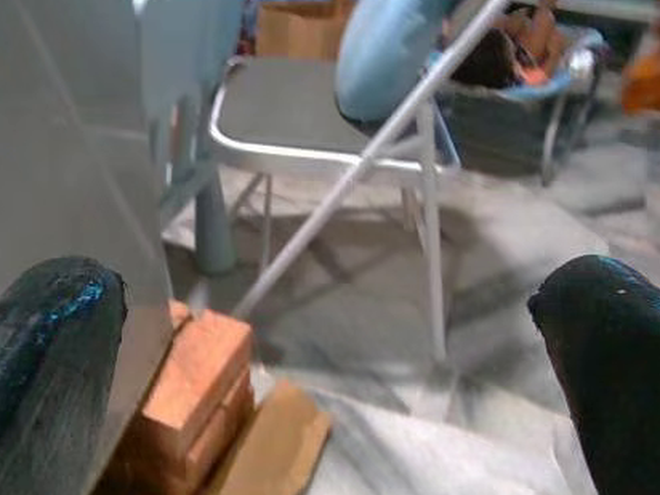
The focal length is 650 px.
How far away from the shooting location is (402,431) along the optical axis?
41.41 inches

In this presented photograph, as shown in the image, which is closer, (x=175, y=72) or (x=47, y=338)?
(x=47, y=338)

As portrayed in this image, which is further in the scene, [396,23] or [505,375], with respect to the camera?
[505,375]

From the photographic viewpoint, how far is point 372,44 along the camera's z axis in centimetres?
94.6

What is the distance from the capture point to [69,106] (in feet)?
1.770

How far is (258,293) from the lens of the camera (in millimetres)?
1055

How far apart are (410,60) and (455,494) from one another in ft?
2.083

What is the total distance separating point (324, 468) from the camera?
3.228 ft

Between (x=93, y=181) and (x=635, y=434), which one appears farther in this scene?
(x=93, y=181)

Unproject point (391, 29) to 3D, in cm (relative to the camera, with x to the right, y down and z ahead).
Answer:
(8.4, -30.2, 90.6)

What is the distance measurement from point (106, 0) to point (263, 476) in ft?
2.127

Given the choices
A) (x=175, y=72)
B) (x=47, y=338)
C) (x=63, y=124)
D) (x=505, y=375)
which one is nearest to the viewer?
(x=47, y=338)

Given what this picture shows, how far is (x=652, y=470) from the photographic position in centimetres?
7.8

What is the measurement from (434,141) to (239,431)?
511 mm

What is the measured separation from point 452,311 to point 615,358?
123.4 centimetres

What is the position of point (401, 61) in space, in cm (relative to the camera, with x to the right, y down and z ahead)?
(9.8, -25.9, 91.2)

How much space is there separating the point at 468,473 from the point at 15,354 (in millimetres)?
1023

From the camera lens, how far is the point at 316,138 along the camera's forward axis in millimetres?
960

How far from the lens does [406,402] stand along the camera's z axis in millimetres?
1100

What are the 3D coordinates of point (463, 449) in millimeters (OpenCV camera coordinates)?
(210, 319, 1035)

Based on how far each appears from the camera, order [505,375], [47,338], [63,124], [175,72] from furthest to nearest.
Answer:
[505,375], [175,72], [63,124], [47,338]

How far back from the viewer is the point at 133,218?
0.705 meters

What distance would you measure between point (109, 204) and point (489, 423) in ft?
2.405
